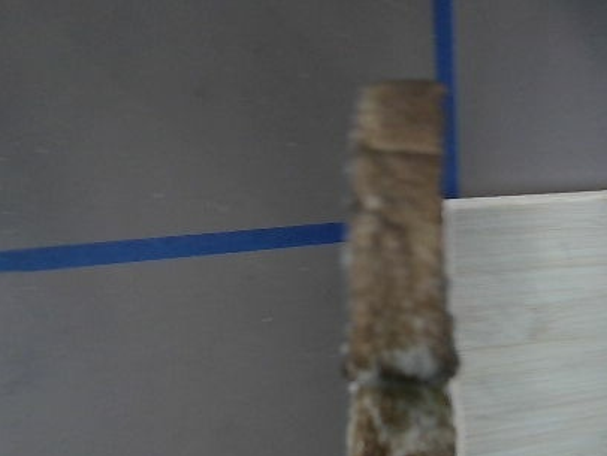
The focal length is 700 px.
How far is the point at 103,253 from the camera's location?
308mm

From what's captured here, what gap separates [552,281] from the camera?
0.34 meters

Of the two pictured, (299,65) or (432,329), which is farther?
(299,65)

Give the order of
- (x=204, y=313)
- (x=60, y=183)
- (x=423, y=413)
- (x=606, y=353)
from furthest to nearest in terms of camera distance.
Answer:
(x=606, y=353), (x=204, y=313), (x=60, y=183), (x=423, y=413)

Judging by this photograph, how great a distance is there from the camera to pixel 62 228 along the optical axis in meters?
0.30

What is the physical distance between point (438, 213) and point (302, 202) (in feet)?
0.68

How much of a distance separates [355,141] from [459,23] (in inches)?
8.83

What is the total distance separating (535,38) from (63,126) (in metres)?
0.22

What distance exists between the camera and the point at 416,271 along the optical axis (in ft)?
0.36

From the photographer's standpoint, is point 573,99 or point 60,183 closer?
point 60,183

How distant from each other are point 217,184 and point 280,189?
0.03m

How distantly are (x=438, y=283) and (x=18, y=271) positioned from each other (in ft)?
0.78

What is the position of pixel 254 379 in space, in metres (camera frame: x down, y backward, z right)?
(0.072, -0.331, -0.023)

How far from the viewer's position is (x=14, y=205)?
0.30m

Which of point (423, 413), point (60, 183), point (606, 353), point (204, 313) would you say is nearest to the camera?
point (423, 413)

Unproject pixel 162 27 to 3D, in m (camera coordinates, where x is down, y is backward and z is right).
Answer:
(-0.082, -0.297, -0.058)

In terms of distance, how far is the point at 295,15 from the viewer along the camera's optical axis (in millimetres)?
306

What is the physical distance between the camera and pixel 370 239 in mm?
114

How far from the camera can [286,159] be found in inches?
12.45

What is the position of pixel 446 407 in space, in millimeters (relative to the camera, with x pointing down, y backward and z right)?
(28, -107, 22)

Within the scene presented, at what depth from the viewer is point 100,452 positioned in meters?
0.32

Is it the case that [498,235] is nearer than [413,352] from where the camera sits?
No
